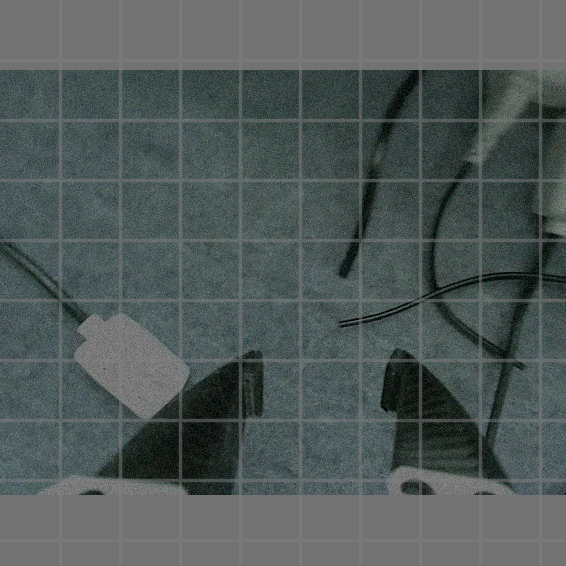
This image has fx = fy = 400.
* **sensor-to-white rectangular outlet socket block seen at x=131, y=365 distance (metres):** 0.19
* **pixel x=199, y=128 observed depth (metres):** 0.19
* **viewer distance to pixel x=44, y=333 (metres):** 0.21
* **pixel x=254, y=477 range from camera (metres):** 0.23
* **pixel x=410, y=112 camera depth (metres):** 0.19
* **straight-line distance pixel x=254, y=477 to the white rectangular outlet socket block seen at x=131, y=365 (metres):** 0.10
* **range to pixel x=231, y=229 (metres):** 0.20
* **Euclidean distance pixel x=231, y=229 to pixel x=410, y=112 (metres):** 0.10
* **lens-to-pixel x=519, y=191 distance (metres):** 0.20
